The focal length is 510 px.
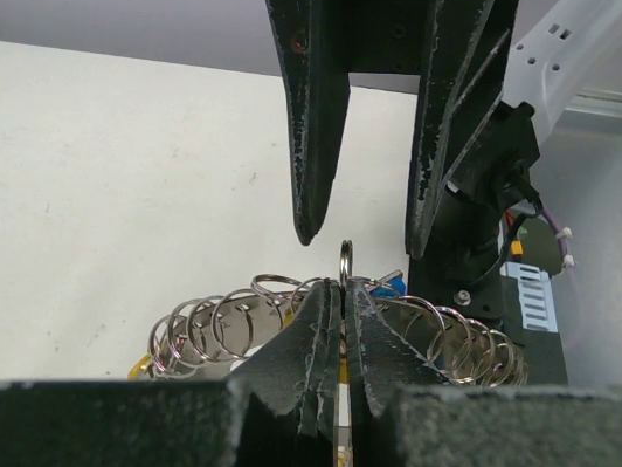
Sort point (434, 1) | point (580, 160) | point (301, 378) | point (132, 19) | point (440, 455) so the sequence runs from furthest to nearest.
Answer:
point (132, 19) → point (580, 160) → point (434, 1) → point (301, 378) → point (440, 455)

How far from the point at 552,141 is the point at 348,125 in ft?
0.81

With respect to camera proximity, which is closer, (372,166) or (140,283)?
(140,283)

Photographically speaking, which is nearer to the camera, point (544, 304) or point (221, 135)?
point (544, 304)

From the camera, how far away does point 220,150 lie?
1.825 ft

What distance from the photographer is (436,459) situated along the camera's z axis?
0.100 ft

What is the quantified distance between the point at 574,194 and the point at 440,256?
20.0 centimetres

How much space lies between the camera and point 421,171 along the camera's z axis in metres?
0.14

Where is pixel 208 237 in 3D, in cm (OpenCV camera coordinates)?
(-9.3, 0.3, 47.4)

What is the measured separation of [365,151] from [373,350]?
1.587ft

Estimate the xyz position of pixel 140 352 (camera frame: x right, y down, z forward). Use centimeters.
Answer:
(-12.8, 9.0, 39.3)

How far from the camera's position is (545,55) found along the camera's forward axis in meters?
0.37

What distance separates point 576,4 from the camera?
0.37 metres

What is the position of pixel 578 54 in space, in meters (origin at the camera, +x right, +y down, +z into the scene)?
(0.199, -0.133, 0.361)

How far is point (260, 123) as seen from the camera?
1.935ft

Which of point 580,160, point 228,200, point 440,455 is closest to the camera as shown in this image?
point 440,455

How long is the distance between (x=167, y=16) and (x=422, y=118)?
66.2cm

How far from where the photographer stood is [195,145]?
0.56 metres

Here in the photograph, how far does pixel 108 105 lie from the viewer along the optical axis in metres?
0.60

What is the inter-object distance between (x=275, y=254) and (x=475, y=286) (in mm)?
177

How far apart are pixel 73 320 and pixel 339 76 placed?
0.34 m

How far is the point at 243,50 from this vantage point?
714mm

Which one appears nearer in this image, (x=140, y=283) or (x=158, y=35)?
(x=140, y=283)
